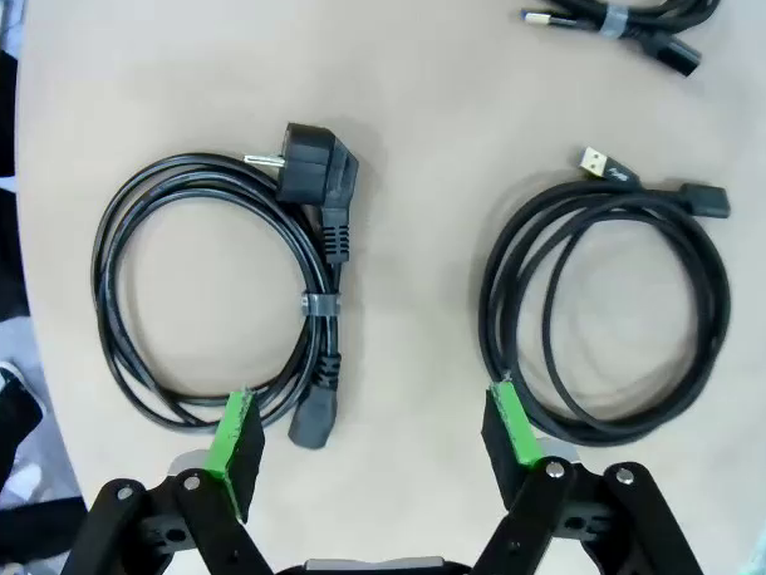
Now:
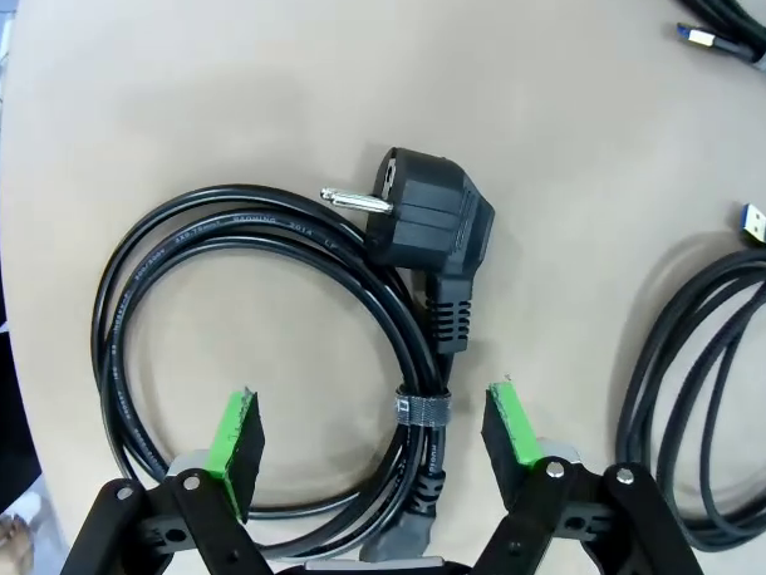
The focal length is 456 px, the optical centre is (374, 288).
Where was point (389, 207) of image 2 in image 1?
[285, 163]
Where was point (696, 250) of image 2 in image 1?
[537, 186]
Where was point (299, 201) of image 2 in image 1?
[233, 162]
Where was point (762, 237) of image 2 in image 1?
[600, 173]
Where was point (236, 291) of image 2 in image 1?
[194, 228]
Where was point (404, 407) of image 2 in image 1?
[305, 302]
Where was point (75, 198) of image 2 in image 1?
[78, 168]
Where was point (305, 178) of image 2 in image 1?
[239, 146]
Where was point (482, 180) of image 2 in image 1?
[359, 141]
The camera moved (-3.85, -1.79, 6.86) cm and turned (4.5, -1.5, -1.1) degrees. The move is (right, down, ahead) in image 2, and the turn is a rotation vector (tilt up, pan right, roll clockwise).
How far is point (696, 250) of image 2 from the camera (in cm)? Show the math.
Same point in image 1: (537, 186)
Lens distortion: too large to triangulate
Estimated depth ~ 14.9 cm
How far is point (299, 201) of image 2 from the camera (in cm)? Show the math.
Same point in image 1: (233, 162)
Lens distortion: too large to triangulate
Estimated depth ~ 15.8 cm
